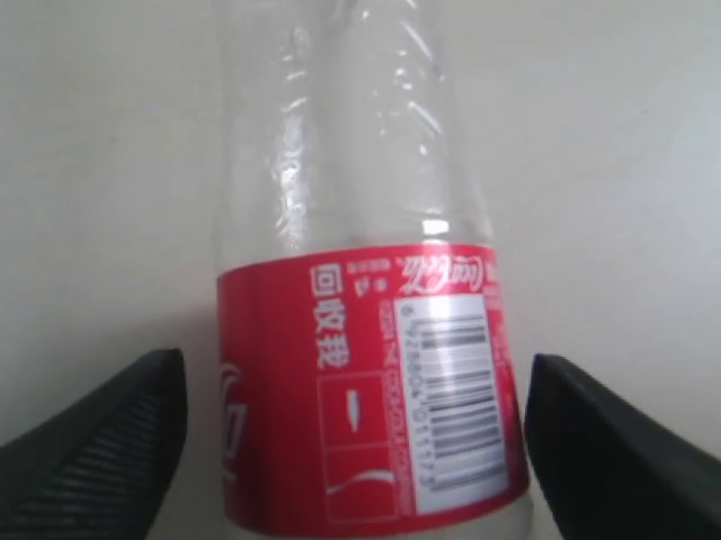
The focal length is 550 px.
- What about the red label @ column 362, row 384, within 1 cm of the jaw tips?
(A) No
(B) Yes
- A
